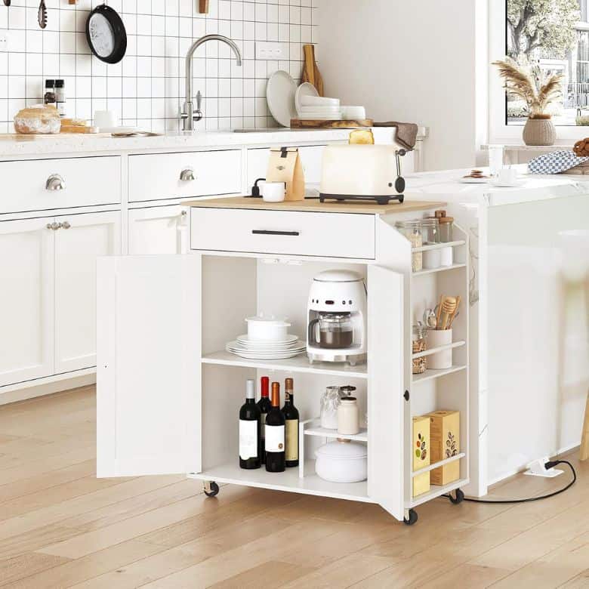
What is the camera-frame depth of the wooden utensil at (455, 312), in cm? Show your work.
Edges: (455, 296), (451, 327)
Physical span across the line of sight ≈ 8.3 cm
Span in the image = √((455 − 451)² + (327 − 296)²) = 31 px
Focal length ≈ 1720 px
Depth = focal length × physical span ÷ span in the image = 1720 × 8.3 ÷ 31 = 460.5 cm
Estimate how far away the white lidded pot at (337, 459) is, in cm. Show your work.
Edges: (314, 462), (367, 462)
Physical span across the line of sight ≈ 13.9 cm
Span in the image = 367 − 314 = 53 px
Depth = focal length × physical span ÷ span in the image = 1720 × 13.9 ÷ 53 = 451.1 cm
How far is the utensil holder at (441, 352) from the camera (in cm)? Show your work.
Edges: (439, 329), (439, 369)
Physical span across the line of sight ≈ 10.6 cm
Span in the image = 369 − 329 = 40 px
Depth = focal length × physical span ÷ span in the image = 1720 × 10.6 ÷ 40 = 455.8 cm
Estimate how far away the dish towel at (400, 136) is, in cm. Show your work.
Edges: (373, 125), (418, 130)
Physical span across the line of sight ≈ 23.5 cm
Span in the image = √((418 − 373)² + (130 − 125)²) = 45 px
Depth = focal length × physical span ÷ span in the image = 1720 × 23.5 ÷ 45 = 898.2 cm
